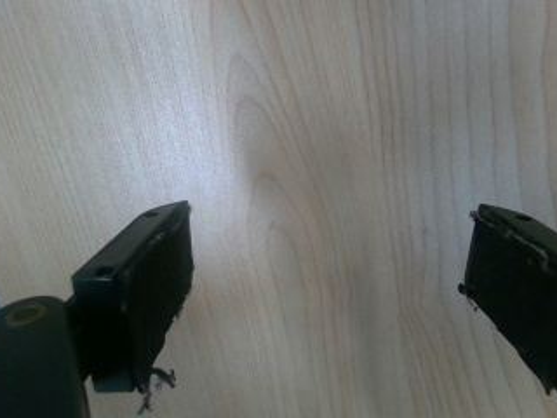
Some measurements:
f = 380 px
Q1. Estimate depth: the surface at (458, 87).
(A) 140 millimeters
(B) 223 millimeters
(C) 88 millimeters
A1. A

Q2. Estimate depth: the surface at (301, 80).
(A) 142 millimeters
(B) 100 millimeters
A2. A

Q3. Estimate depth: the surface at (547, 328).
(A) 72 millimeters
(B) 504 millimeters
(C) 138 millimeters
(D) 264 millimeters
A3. A

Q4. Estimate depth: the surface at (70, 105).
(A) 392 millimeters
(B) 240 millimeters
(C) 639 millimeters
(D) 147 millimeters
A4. D

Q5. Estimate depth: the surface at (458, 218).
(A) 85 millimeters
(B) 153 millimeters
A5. B

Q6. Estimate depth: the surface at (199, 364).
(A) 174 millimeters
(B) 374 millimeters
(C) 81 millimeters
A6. A

